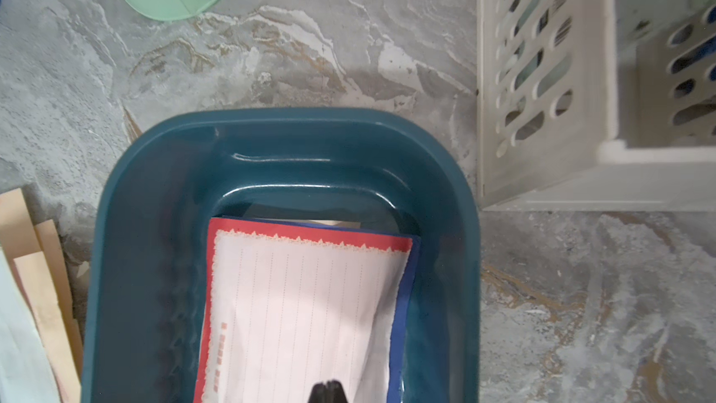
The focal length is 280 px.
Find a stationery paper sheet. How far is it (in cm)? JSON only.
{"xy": [305, 285], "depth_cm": 15.7}
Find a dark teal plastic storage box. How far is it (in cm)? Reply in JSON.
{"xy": [279, 163], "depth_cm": 16.4}
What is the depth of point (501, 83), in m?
0.147
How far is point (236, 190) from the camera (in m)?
0.182
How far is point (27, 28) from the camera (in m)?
0.223
